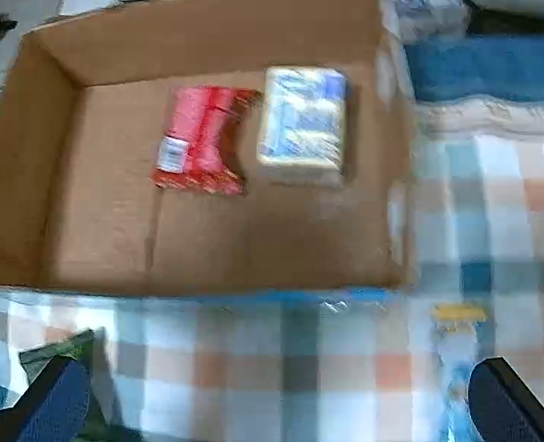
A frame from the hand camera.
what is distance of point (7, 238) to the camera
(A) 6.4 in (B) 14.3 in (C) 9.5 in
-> B
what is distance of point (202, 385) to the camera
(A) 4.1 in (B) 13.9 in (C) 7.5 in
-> B
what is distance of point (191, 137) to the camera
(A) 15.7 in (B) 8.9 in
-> A
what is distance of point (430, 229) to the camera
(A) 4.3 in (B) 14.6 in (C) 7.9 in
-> B
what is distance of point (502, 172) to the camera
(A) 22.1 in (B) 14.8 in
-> B
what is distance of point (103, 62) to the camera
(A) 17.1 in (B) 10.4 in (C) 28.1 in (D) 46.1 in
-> A
